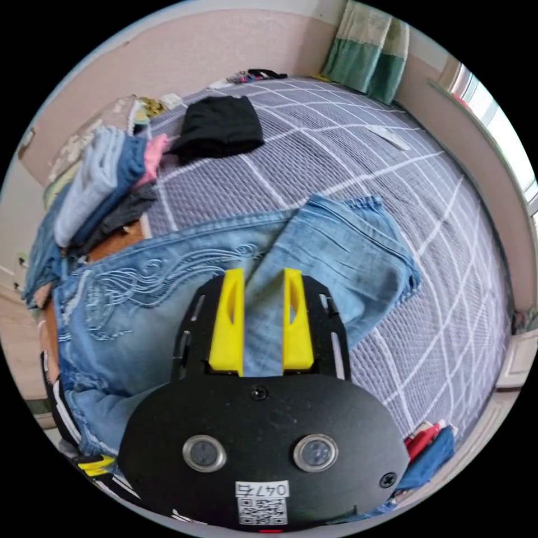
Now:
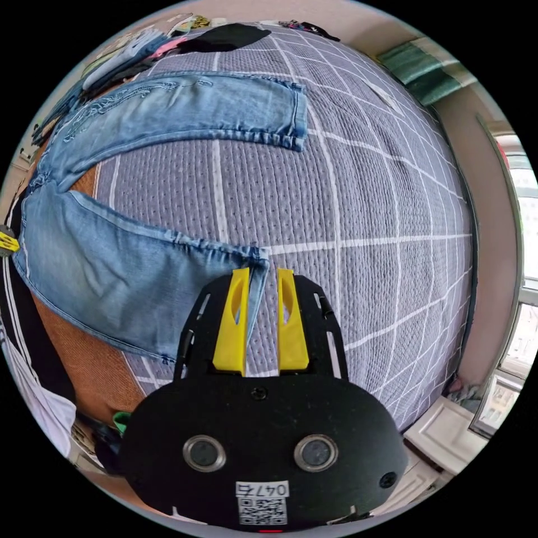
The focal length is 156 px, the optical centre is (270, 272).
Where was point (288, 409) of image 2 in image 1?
on the gripper
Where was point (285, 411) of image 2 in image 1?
on the gripper
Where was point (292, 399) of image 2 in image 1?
on the gripper
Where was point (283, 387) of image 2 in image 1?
on the gripper
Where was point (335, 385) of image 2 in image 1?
on the gripper
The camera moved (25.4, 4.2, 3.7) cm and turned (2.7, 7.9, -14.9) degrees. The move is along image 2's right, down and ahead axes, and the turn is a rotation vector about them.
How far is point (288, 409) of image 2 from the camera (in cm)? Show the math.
Match in image 1: it moves with the camera, so can't triangulate
Depth ≈ 4.0 cm
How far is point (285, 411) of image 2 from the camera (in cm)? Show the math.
Match in image 1: it moves with the camera, so can't triangulate
Depth ≈ 3.9 cm
